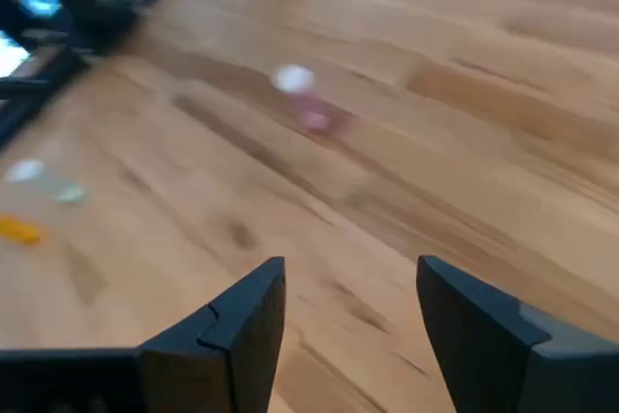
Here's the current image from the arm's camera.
Which way is the light pink bottle from the fingertips, left or right, and how far? Reply in plain English.
Answer:
Maybe 1.4 in to the left.
What's the remaining forward stroke to the light pink bottle? Reply in plain English.
Answer:
It's 9.0 in.
Estimate the vertical offset, in the tool frame, from the end-effector axis to the light pink bottle. Reply in plain English.
Answer:
Offset is 1.8 in up.
